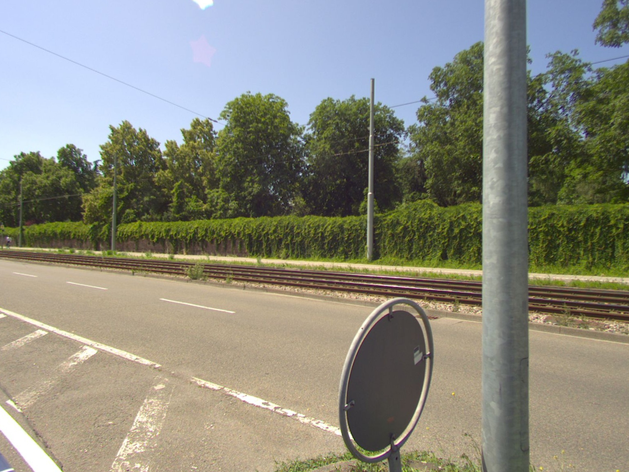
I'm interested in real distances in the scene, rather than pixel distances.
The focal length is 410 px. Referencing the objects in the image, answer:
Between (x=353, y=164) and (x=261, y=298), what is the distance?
24.6 m

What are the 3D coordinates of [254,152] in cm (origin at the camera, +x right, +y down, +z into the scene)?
(-521, -700, 3467)

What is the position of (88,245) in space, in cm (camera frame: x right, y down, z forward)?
(-2748, 111, 4795)

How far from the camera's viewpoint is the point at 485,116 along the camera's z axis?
1.66 meters

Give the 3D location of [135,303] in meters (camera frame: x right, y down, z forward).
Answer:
(-4.26, 1.56, 9.47)

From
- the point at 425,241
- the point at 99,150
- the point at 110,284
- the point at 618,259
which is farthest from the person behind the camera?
the point at 99,150

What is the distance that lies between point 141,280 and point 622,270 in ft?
61.9

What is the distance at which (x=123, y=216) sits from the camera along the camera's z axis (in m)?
44.0

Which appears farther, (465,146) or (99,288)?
(465,146)

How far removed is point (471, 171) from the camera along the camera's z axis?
96.7 ft

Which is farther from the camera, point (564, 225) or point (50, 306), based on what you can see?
point (564, 225)

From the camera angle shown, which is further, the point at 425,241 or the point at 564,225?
the point at 425,241

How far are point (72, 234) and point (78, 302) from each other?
4707 cm

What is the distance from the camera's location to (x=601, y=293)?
12308 millimetres

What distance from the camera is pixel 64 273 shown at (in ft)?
59.6

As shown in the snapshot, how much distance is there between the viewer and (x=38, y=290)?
1169 centimetres

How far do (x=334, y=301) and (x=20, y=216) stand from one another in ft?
260

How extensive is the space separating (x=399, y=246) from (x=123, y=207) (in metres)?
33.9

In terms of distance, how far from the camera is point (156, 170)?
49594 mm

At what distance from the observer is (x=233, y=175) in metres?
35.9

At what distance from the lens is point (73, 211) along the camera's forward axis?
65691 millimetres

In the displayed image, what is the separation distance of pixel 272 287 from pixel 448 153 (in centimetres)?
1782

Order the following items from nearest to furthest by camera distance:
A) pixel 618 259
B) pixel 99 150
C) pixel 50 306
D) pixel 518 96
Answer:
pixel 518 96 < pixel 50 306 < pixel 618 259 < pixel 99 150
